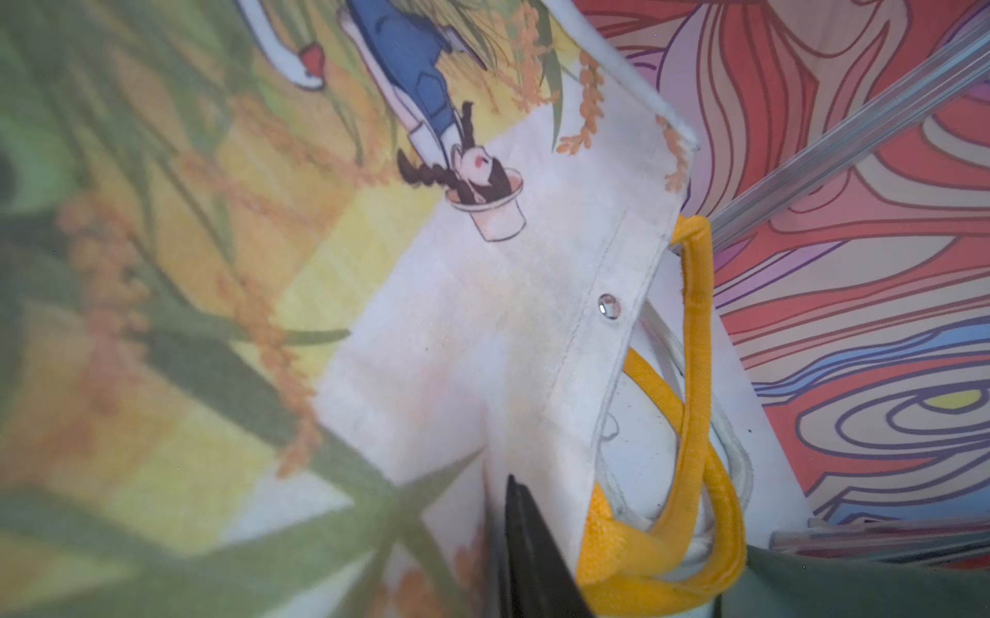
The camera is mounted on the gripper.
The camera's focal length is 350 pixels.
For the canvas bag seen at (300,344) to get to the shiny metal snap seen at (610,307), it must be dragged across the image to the right.
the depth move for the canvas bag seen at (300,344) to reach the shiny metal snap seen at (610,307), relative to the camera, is farther
